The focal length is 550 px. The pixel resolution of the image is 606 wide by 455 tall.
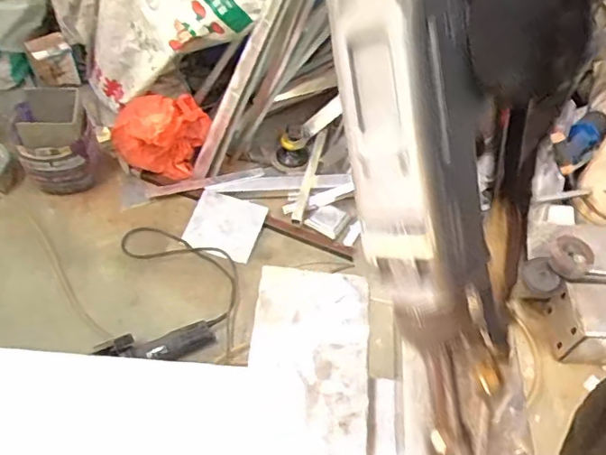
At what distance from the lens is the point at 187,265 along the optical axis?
1402 millimetres

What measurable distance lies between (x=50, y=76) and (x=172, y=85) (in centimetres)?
40.6

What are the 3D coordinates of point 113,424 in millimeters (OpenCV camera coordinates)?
(-157, 163, 456)

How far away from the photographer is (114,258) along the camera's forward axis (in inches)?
55.82

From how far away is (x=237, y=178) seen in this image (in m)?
1.556

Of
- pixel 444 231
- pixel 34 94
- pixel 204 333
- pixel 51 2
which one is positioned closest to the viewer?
pixel 444 231

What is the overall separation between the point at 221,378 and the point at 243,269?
93.4 centimetres

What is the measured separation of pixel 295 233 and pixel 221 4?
0.599 metres

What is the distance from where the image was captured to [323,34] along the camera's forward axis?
4.969 feet

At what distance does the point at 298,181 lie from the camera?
1556mm

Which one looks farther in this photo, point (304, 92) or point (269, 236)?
point (304, 92)

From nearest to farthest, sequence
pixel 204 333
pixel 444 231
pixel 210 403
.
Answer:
pixel 444 231 → pixel 210 403 → pixel 204 333

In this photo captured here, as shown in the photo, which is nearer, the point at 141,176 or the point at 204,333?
the point at 204,333

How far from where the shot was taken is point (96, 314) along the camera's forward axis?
4.155 ft

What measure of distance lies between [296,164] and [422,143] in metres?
1.432

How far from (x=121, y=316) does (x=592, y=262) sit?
108.1 cm

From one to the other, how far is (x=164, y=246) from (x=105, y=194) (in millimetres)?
239

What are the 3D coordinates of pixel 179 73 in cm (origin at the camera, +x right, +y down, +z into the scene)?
(-36.3, -45.0, 161.2)

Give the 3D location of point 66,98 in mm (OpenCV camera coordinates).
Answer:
(-626, -340, 1458)

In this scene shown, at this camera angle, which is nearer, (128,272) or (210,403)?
(210,403)

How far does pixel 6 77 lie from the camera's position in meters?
1.687

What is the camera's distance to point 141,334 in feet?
4.029

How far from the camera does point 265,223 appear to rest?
149.0 centimetres
